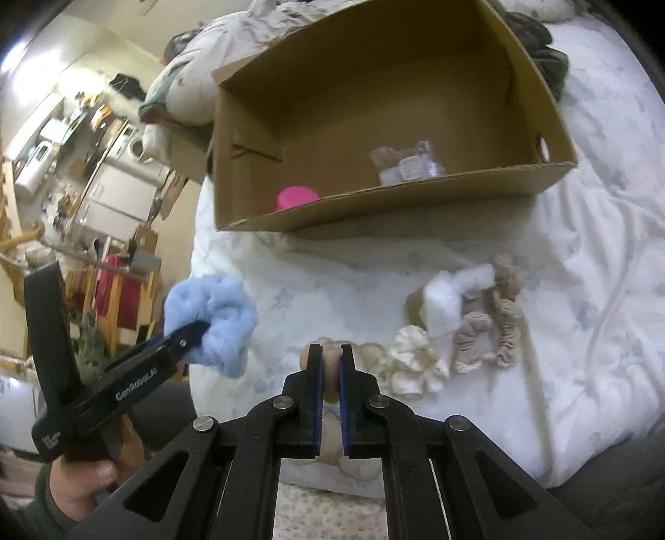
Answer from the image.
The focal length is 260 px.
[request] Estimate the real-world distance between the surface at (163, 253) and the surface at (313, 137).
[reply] 190.6 cm
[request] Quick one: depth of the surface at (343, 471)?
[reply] 18.3 cm
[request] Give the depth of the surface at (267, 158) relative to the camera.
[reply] 27.4 cm
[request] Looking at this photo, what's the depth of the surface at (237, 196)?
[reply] 23.7 cm
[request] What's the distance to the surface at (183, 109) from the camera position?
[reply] 39.5 cm
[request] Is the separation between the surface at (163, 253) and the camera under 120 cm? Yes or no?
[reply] no
